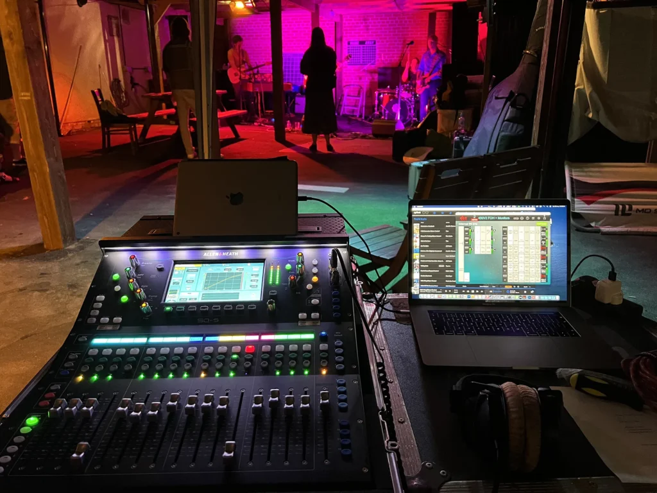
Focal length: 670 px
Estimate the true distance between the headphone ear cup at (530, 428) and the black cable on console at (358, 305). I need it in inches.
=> roughly 14.2 inches
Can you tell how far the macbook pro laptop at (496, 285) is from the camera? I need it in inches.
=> roughly 50.3 inches
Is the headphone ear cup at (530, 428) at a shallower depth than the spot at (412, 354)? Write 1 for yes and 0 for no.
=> 1
